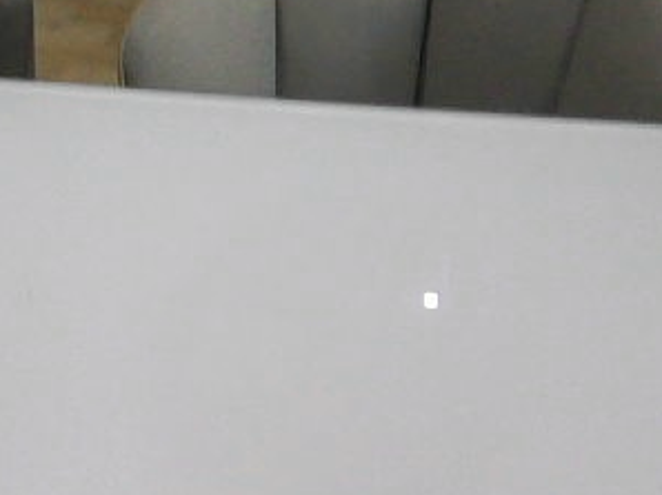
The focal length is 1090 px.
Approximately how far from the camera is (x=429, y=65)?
962mm

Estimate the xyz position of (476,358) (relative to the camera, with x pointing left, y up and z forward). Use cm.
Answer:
(-7.7, -5.9, 58.5)

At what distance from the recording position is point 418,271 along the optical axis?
0.646 metres

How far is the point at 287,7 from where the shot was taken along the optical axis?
93.4 centimetres

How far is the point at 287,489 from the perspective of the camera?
1.635 ft

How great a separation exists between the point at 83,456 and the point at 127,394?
0.155ft

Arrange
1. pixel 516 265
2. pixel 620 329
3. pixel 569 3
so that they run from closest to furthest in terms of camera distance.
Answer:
pixel 620 329, pixel 516 265, pixel 569 3

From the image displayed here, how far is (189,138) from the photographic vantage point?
76.1 cm

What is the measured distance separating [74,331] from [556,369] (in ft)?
0.843

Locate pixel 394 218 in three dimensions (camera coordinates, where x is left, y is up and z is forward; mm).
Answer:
(-40, 18, 692)

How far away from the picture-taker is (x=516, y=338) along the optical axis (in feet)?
1.972

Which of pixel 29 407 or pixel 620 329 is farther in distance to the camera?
pixel 620 329

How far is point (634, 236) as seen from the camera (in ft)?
2.265

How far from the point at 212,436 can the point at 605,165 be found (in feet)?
1.213

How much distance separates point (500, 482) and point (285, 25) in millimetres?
533

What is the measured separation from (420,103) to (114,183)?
35.4 cm

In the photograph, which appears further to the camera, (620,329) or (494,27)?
(494,27)

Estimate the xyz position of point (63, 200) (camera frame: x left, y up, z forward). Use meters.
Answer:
(0.170, 0.030, 0.688)

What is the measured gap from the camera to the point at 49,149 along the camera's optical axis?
740 mm

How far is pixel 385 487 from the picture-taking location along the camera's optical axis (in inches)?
19.84

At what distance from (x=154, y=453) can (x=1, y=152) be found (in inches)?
12.19

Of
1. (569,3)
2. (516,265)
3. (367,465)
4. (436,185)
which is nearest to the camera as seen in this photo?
(367,465)
